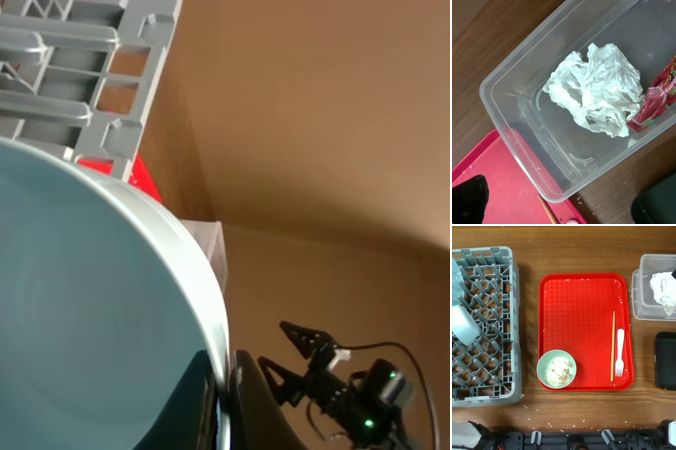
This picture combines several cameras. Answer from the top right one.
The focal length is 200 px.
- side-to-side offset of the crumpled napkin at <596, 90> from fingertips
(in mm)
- About 15 mm to the right, I think.
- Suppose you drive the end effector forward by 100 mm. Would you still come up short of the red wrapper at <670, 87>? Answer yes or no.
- yes
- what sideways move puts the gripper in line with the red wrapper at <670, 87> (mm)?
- Approximately 122 mm to the right.
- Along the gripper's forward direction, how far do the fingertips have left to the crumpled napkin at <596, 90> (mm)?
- Something like 206 mm.
